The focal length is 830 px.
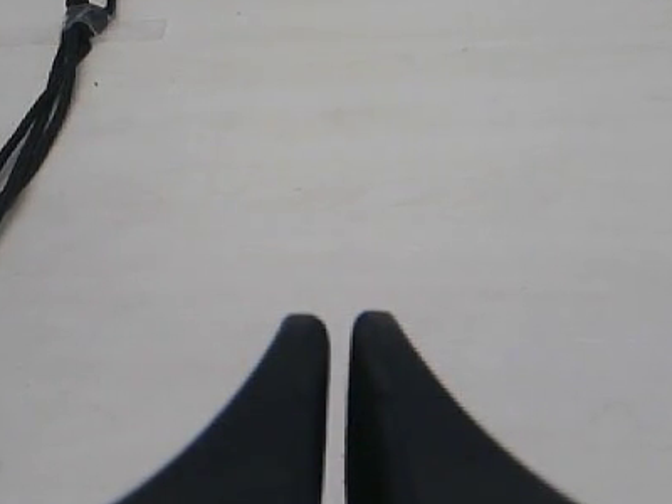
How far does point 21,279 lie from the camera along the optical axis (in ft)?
1.331

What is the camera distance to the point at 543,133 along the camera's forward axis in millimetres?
472

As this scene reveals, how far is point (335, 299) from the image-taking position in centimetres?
38.2

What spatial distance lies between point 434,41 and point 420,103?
83mm

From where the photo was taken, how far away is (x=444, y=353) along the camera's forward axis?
355 millimetres

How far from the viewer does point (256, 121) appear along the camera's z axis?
502mm

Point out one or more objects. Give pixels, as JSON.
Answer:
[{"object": "cord", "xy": [14, 172]}]

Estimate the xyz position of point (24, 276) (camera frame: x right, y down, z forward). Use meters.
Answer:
(-0.153, 0.012, 0.408)

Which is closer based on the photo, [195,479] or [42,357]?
[195,479]

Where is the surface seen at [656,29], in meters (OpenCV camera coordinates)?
(0.216, -0.151, 0.558)

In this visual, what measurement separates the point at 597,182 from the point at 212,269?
20.4 cm

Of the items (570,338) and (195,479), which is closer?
(195,479)

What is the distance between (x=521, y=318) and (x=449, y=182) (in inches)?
4.03

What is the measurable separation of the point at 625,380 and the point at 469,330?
6.4 cm

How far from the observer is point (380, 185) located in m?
0.445

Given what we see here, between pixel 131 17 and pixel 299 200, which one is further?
pixel 131 17

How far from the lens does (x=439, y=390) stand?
96 millimetres

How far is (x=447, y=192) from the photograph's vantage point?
437 millimetres
